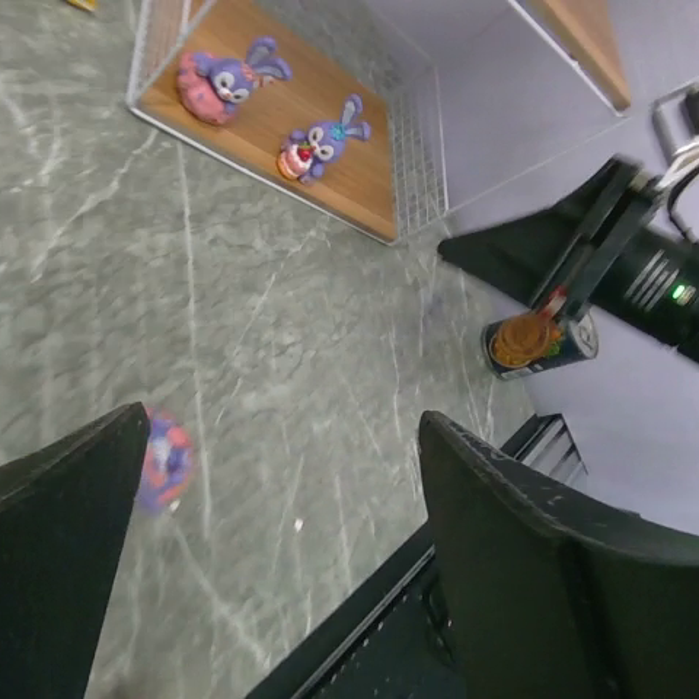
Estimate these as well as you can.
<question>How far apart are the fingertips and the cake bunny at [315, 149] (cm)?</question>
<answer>40.1cm</answer>
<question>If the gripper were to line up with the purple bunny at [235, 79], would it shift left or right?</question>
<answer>Left</answer>
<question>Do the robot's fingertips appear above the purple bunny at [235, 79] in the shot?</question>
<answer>No</answer>
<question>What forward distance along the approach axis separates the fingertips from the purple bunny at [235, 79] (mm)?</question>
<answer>352mm</answer>
